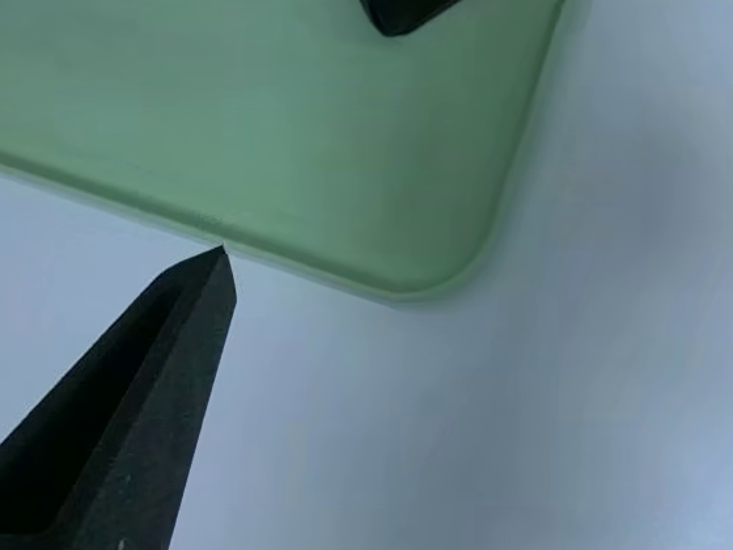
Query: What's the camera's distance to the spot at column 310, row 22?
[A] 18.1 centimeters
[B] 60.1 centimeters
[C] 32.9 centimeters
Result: [C]
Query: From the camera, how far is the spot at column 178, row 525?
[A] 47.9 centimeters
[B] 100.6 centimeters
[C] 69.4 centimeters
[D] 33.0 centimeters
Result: [D]
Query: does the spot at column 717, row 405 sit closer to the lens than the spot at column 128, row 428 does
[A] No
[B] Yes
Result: [A]
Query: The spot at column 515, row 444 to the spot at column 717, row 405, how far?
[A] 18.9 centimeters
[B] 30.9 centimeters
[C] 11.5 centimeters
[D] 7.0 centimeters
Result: [D]
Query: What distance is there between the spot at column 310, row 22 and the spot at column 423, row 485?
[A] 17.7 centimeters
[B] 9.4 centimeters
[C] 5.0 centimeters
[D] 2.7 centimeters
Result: [A]
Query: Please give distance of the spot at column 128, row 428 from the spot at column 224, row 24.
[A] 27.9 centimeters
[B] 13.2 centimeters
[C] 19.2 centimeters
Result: [A]
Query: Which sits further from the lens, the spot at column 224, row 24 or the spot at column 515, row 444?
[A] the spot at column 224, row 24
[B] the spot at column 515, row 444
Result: [A]
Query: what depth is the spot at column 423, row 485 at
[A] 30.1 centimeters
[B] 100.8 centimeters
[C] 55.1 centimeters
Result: [A]
